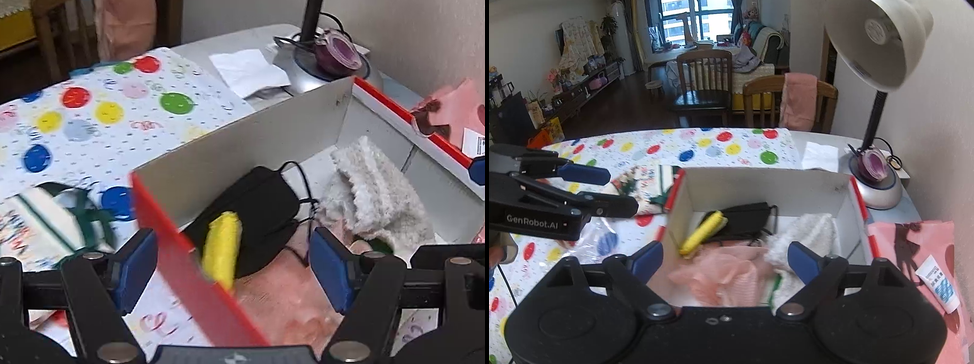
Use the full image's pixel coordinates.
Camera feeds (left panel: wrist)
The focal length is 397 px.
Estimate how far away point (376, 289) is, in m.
0.078
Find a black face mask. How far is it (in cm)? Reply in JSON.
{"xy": [259, 207], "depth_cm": 35.2}
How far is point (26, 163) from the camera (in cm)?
41.9
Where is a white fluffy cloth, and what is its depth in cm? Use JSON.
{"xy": [376, 196], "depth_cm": 31.4}
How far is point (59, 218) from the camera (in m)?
0.344
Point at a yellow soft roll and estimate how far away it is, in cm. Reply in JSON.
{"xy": [221, 250], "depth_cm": 31.0}
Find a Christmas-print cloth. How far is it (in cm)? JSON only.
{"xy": [27, 233], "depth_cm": 32.4}
